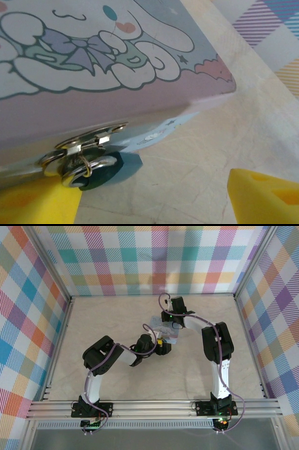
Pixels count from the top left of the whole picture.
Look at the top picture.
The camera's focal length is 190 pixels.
<question>Am I to the right of the small dark teal padlock at pixel x=102, y=169, meaning I should slide left? True or false?</question>
<answer>True</answer>
<question>How much do I need to move up or down, in my own frame, to center the gripper on the small dark teal padlock at pixel x=102, y=169 (inches)?</question>
<answer>Up by 0.6 inches</answer>
<question>Relative to the claw's center line in the wrist camera, how far up or down is the pale blue cartoon-printed box at pixel x=97, y=62 (inches)?</question>
<answer>Up by 2.3 inches</answer>
<question>left shift needed to align gripper with the pale blue cartoon-printed box at pixel x=97, y=62? True or false?</question>
<answer>True</answer>
